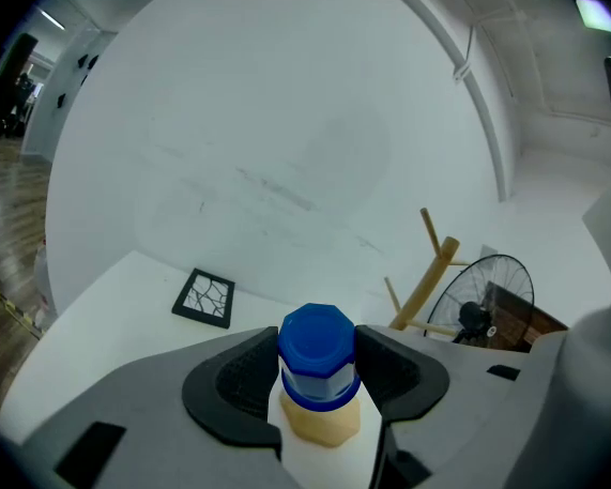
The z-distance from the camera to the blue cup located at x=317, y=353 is 7.9 cm.
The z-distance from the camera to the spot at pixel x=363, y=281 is 56.7 cm.
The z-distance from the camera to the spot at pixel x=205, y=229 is 35.4 cm.
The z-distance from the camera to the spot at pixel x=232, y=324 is 30.3 cm.
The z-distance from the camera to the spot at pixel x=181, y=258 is 35.1 cm.
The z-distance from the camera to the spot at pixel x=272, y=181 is 36.7 cm.
